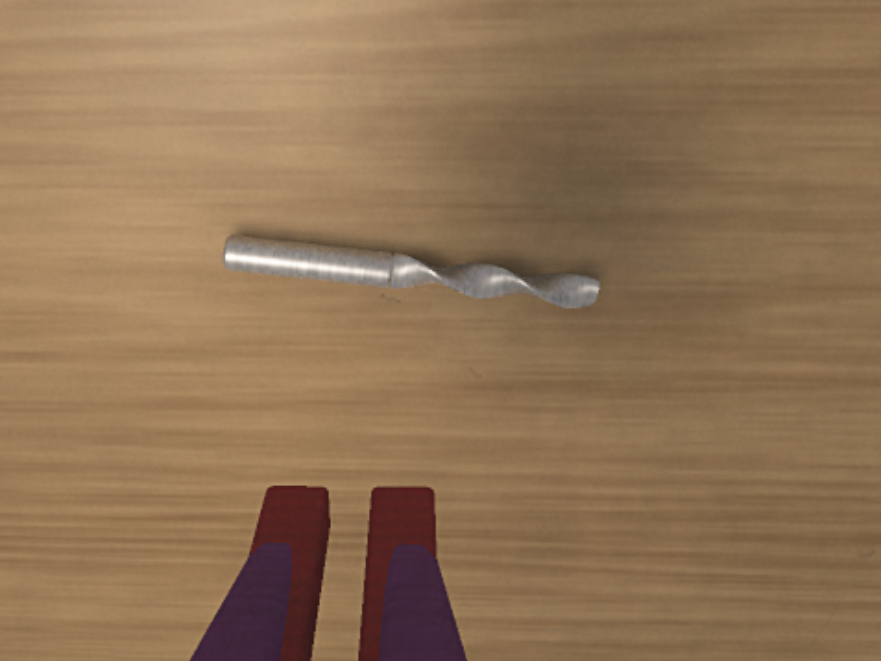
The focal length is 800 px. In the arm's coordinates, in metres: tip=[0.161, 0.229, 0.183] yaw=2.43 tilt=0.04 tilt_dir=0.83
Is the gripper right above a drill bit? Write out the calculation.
Drill bit: at (399, 270)
Where the gripper would land: (379, 236)
Offset right in the picture ≈ 0.006 m
Offset up in the picture ≈ -0.007 m
Picture right, in the arm's axes = (cos(yaw), sin(yaw)) = (cos(2.43), sin(2.43)) = (-0.757, 0.653)
Picture up, in the arm's axes = (-sin(yaw), cos(yaw)) = (-0.653, -0.757)
Move = offset right × picture right + offset up × picture up = 0.006 × (-0.757, 0.653) + (-0.007) × (-0.653, -0.757) = (0.000, 0.009) m
Goal = tip + move = (0.161, 0.229) + (0.000, 0.009) = (0.161, 0.238) m
Distance to move = √(0.000² + 0.009²) = 0.009 m
Lined up (within 0.02 m)? 0.009 < 0.02, so yes
